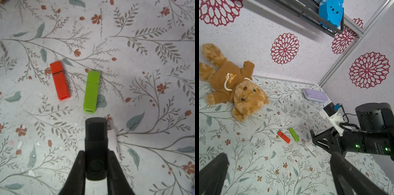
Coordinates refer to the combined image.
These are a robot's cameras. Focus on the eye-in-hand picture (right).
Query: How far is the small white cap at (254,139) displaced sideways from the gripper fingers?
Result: Left 95 mm
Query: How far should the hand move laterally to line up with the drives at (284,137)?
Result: Right 10 mm
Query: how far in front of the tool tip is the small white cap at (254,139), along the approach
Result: 210 mm
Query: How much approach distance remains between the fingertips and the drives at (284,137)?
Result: 248 mm
